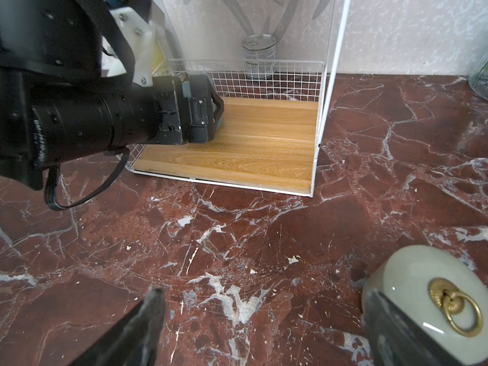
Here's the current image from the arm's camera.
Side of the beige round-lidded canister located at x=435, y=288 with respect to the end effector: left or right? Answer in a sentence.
The beige round-lidded canister located at x=435, y=288 is positioned to the gripper's right.
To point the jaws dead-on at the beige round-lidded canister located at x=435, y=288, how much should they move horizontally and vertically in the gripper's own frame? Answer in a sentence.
To line the gripper up with the beige round-lidded canister located at x=435, y=288 in its own frame, it should move 0.122 m to the right and 0.050 m down.
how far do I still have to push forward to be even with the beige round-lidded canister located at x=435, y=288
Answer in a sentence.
The approach-axis offset between the TCP and the beige round-lidded canister located at x=435, y=288 is 0.044 m.
